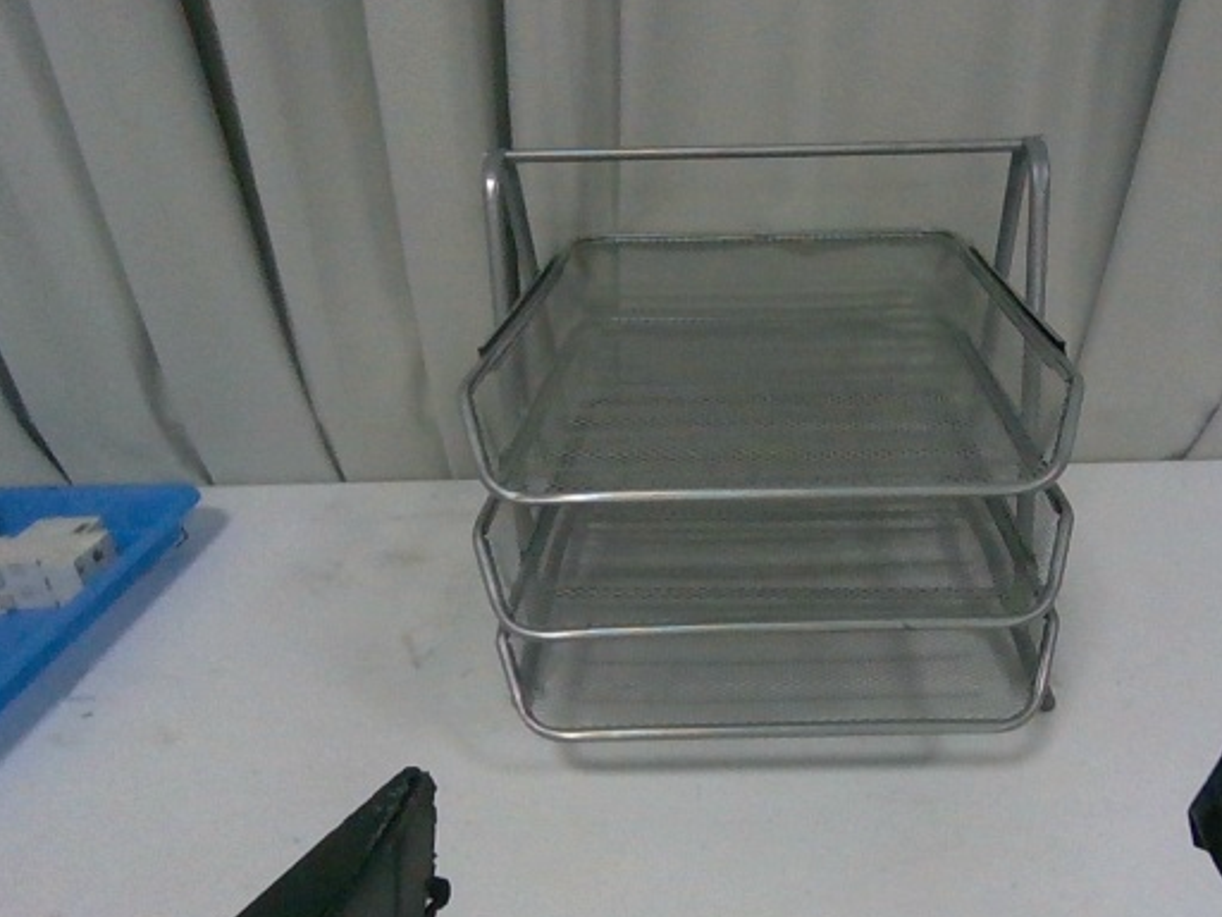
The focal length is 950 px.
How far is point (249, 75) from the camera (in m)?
0.582
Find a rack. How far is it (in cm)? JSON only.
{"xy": [893, 390], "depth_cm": 65.5}
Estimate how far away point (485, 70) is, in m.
0.590
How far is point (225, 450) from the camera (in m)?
0.733
